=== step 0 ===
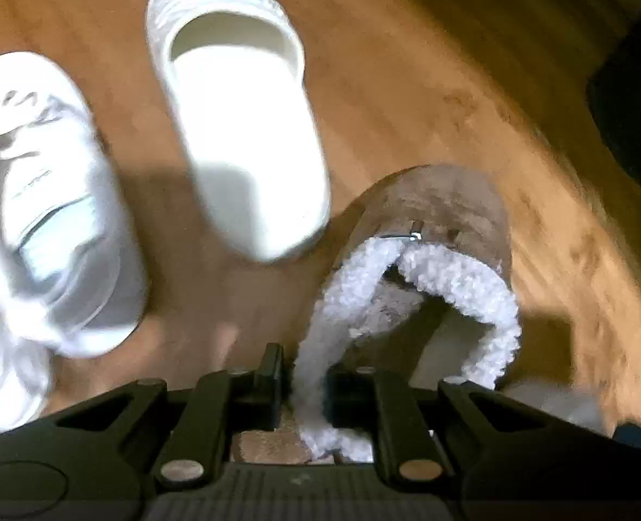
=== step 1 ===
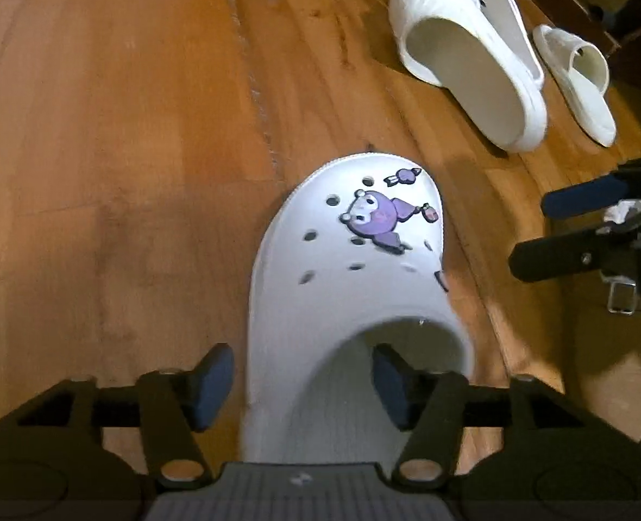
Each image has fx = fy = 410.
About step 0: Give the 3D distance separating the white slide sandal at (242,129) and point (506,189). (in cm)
approximately 21.9 centimeters
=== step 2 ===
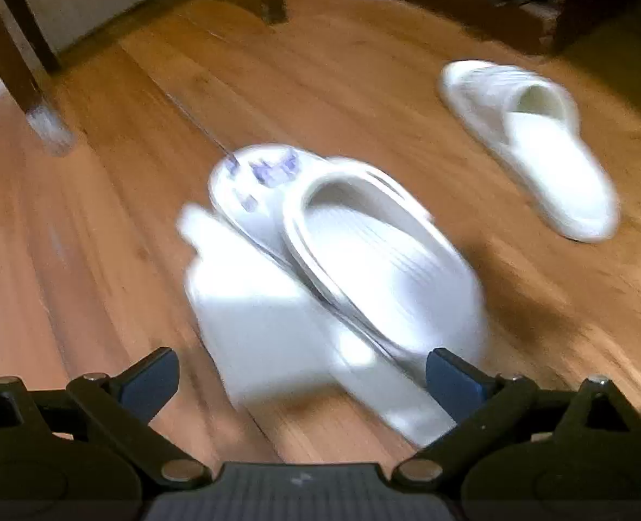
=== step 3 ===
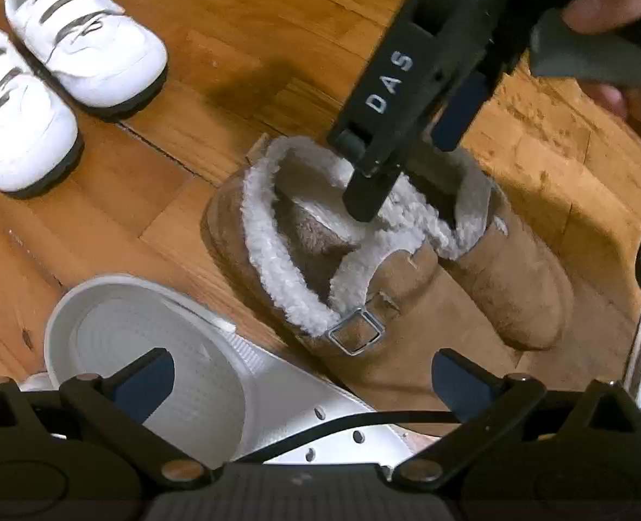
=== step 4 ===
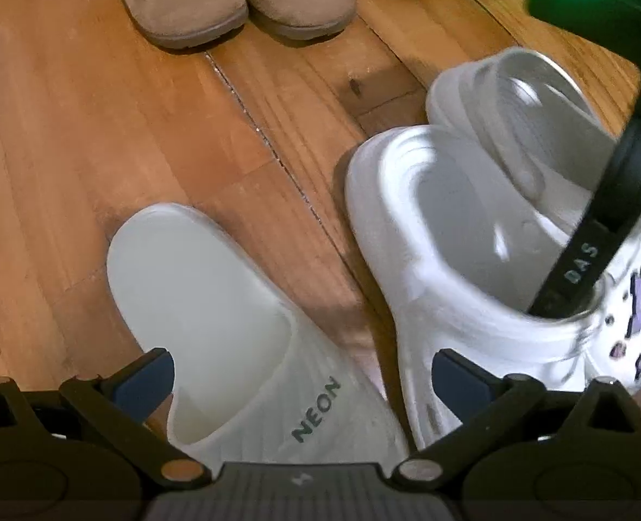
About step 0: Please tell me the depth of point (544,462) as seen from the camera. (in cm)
approximately 5.7 centimeters
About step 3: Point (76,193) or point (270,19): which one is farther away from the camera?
point (270,19)
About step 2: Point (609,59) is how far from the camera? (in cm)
approximately 47.6 centimeters
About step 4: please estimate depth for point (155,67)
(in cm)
approximately 31.4 centimeters
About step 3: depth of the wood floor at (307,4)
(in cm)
approximately 37.3 centimeters
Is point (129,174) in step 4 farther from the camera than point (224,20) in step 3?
nope
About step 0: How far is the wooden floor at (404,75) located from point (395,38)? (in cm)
approximately 4.9 centimeters
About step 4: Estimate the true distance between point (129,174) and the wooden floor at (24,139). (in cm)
approximately 13.2 centimeters
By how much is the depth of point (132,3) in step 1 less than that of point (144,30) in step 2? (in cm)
33.5 centimeters
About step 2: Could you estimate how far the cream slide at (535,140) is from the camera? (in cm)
approximately 35.0 centimeters
